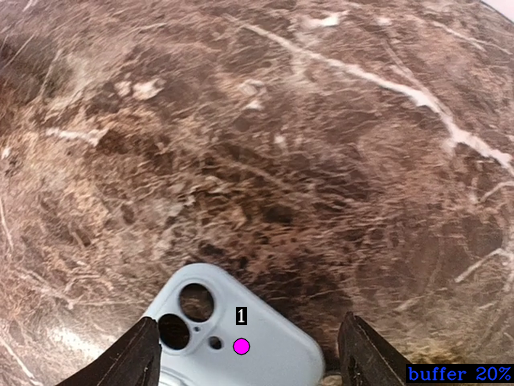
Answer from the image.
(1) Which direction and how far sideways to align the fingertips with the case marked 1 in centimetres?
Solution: left by 0.4
